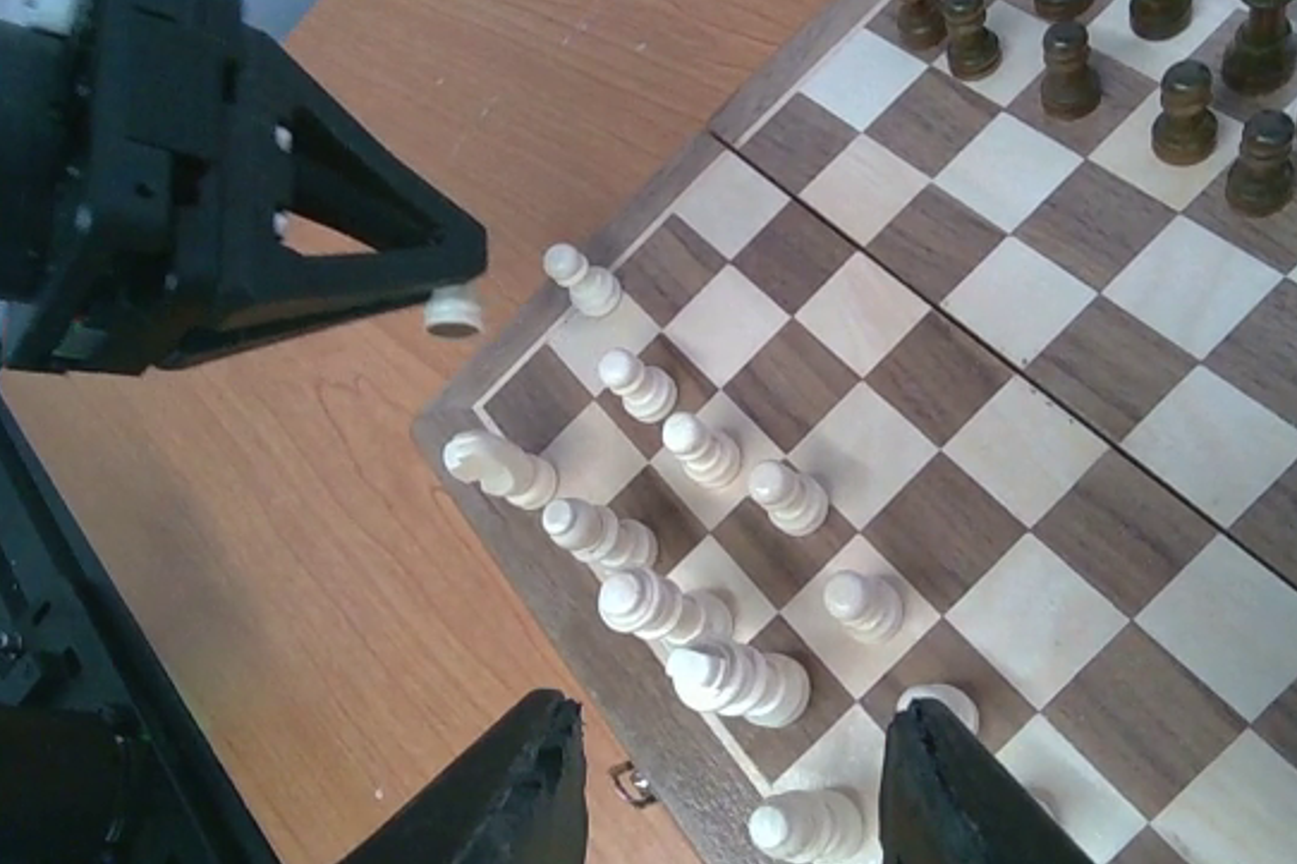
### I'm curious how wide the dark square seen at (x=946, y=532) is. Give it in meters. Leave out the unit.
0.029

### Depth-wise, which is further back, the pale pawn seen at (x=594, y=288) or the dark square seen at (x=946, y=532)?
pale pawn

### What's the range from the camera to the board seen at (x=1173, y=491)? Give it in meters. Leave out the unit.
0.217

